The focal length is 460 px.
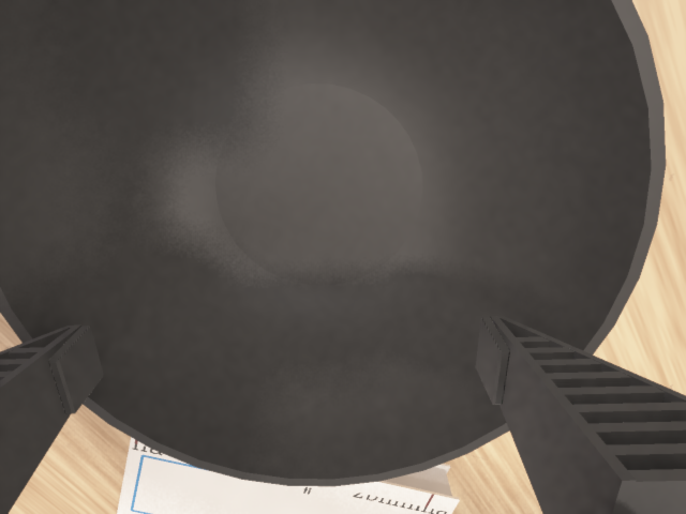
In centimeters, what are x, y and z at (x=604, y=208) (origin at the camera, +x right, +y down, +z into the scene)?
(6.2, -1.2, 10.9)

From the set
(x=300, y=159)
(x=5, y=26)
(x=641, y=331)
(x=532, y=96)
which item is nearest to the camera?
(x=5, y=26)

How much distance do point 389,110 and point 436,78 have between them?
15mm

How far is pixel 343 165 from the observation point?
0.13 metres

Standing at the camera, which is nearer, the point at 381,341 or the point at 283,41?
the point at 283,41

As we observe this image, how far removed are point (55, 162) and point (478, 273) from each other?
0.12m

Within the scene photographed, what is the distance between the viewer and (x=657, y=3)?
0.12 metres

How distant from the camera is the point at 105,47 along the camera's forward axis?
104 mm

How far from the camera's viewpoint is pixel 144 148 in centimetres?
12.5

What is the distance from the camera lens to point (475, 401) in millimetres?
131

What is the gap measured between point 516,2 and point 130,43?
0.285 feet

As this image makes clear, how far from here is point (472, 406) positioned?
5.15 inches

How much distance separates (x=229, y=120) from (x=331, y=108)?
0.094ft

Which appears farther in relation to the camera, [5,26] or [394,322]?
[394,322]

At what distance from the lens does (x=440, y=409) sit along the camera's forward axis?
135mm

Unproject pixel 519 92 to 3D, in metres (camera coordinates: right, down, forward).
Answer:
(0.043, -0.040, 0.112)

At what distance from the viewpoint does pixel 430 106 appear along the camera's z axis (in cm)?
12.7
